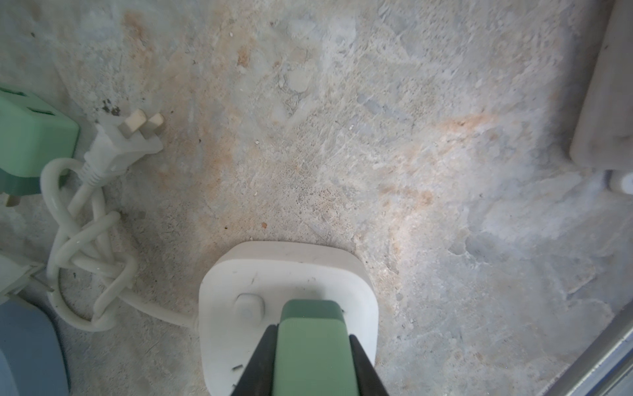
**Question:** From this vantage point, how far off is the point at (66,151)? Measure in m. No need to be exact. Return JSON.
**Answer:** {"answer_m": 0.13}

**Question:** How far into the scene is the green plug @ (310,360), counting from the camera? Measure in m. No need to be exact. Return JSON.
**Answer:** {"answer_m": 0.07}

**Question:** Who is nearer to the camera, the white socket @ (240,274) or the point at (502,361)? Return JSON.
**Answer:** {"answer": "white socket @ (240,274)"}

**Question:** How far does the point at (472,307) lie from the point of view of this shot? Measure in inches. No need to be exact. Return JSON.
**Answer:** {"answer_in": 5}

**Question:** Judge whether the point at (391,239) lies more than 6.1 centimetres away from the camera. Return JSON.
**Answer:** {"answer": true}

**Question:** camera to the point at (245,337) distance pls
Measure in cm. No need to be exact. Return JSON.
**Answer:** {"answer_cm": 12}

